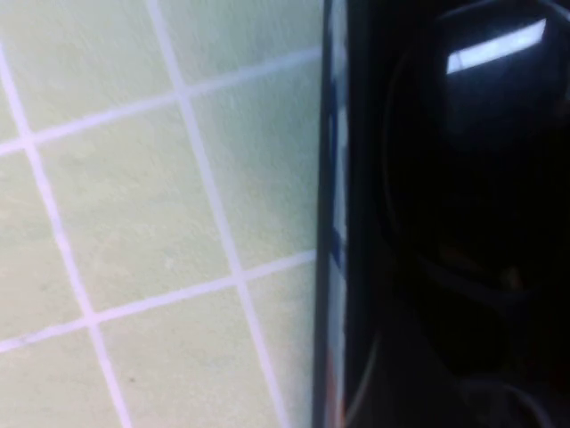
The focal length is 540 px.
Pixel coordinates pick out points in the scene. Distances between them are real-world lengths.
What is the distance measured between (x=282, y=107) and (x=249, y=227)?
0.031 m

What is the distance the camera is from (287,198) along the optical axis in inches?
5.33

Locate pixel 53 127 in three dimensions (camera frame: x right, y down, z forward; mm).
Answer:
(-56, -24, 134)

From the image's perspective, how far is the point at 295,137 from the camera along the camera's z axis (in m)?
0.134

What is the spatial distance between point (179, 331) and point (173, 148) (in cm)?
4.7

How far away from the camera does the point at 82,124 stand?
0.134 m

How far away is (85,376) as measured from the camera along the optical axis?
0.141m

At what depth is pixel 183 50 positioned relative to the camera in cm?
13.2

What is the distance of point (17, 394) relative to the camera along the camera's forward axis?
0.142 m

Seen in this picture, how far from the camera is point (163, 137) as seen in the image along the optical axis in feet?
0.439

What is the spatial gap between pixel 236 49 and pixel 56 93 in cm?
4.5

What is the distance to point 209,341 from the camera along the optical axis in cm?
14.0

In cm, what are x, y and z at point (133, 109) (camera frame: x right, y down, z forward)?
(-3.7, -2.9, 13.3)

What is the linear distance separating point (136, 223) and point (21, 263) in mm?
31
